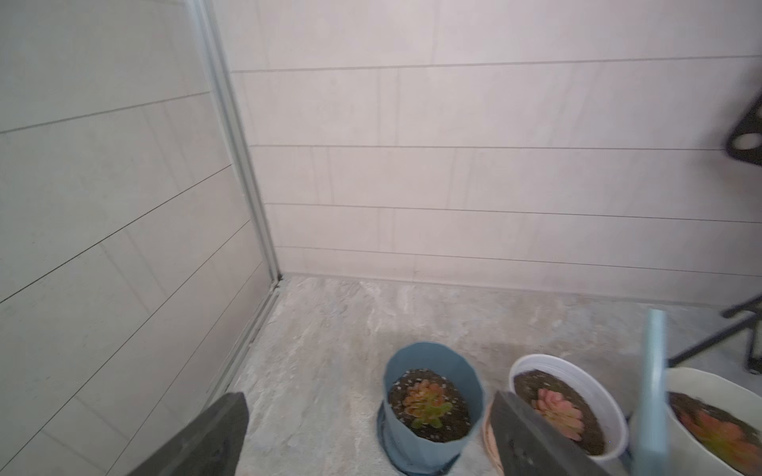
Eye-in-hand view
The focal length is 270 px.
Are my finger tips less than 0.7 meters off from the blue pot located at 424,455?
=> Yes.
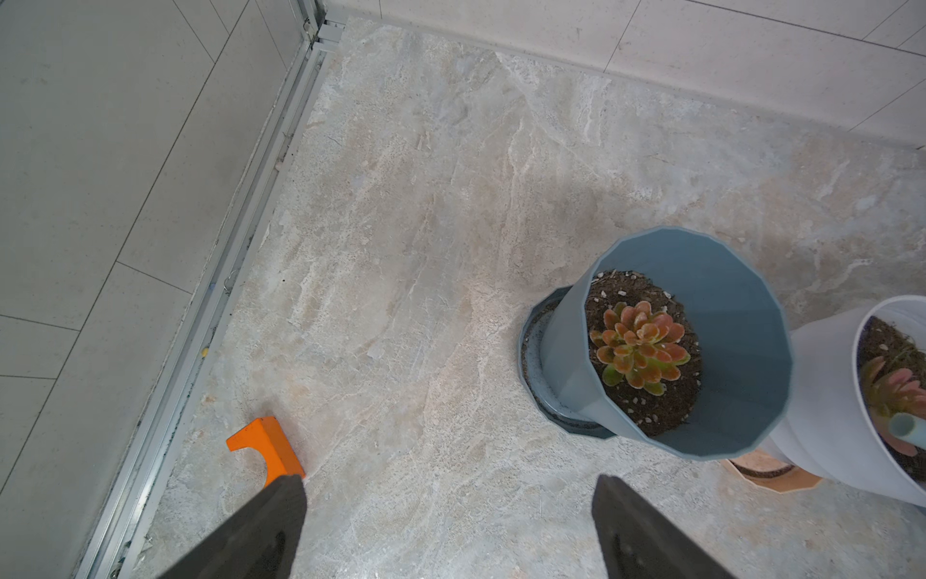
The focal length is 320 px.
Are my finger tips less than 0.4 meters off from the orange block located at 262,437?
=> Yes.
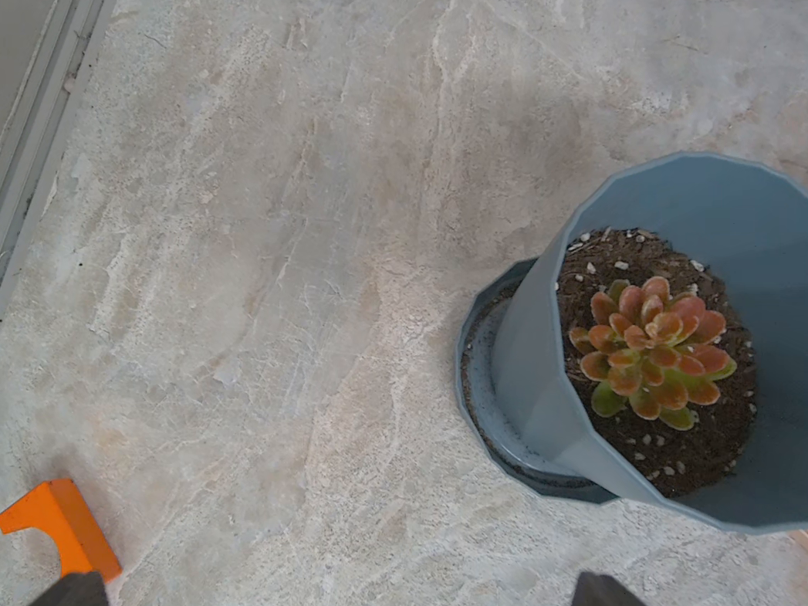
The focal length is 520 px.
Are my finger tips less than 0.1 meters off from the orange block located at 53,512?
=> No.
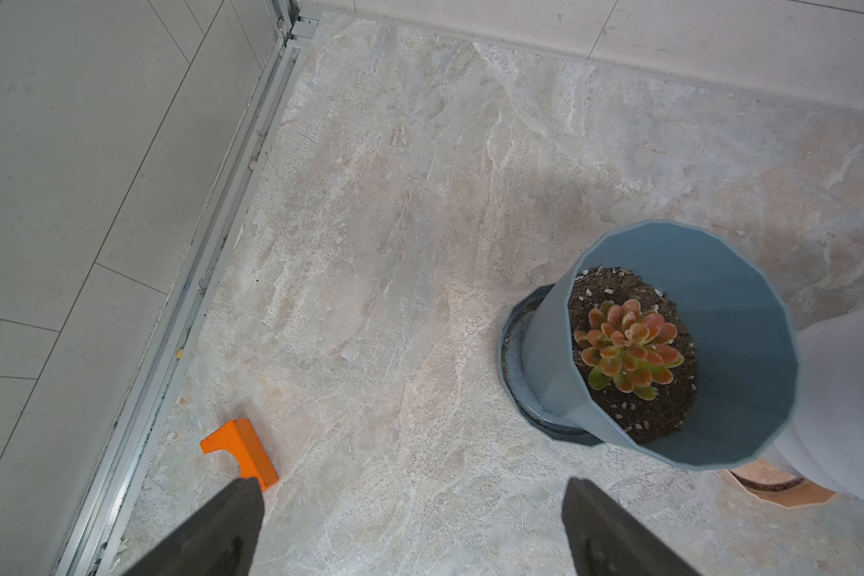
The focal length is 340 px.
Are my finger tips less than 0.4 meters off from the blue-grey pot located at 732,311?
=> Yes.
